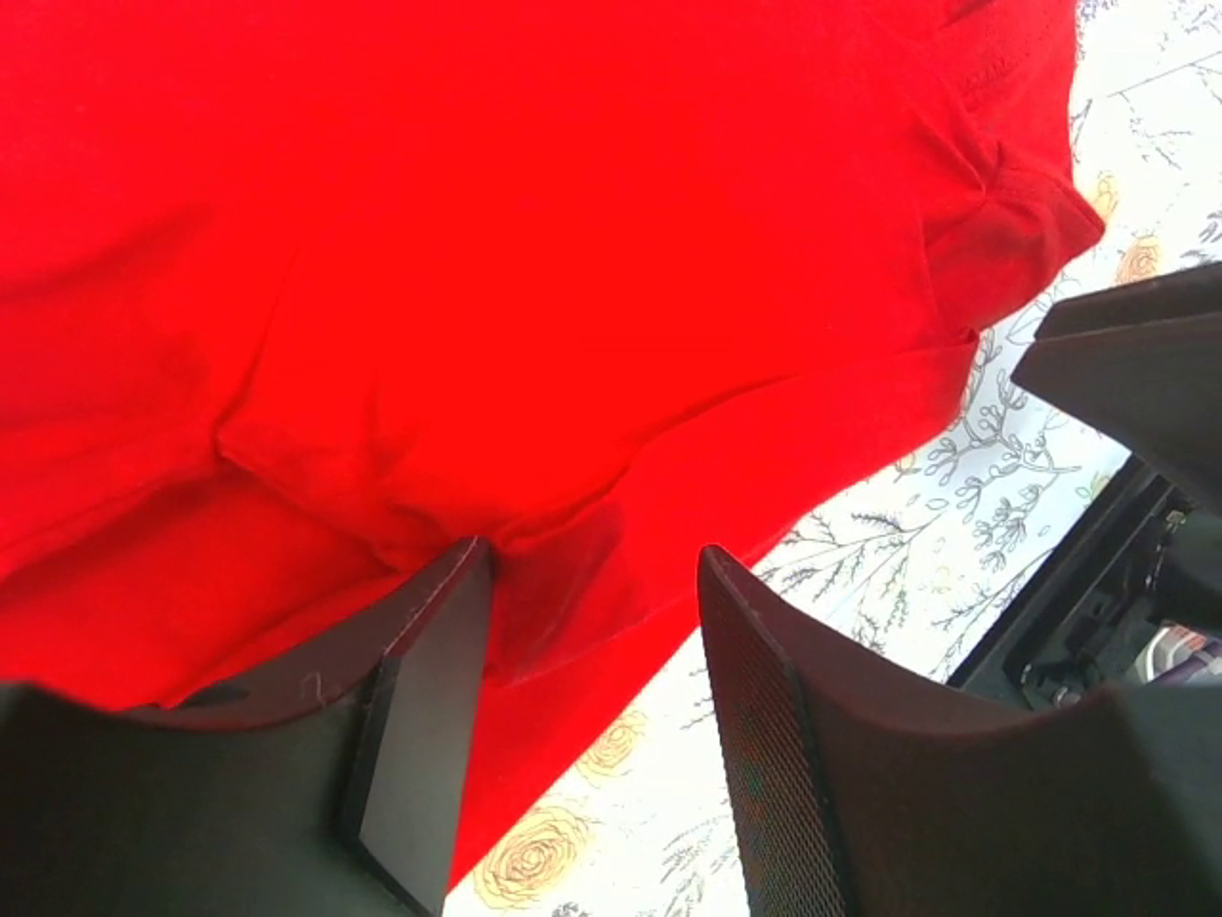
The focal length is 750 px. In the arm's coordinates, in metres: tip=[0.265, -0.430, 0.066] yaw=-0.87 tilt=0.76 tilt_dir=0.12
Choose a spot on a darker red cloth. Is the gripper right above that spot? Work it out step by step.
Darker red cloth: at (587, 285)
Going straight down, the gripper lands at: (553, 529)
Gap right in the image ≈ 0.016 m
Gap up in the image ≈ 0.051 m
Image right, in the arm's axes = (cos(yaw), sin(yaw)) = (cos(-0.87), sin(-0.87)) = (0.645, -0.764)
Image up, in the arm's axes = (-sin(yaw), cos(yaw)) = (0.764, 0.645)
Move = gap right × image right + gap up × image up = 0.016 × (0.645, -0.764) + 0.051 × (0.764, 0.645) = (0.049, 0.021) m
Goal = tip + move = (0.265, -0.430) + (0.049, 0.021) = (0.314, -0.409) m
Distance to move = √(0.049² + 0.021²) = 0.053 m
Lined up (within 0.02 m)? 0.053 ≥ 0.02, so no
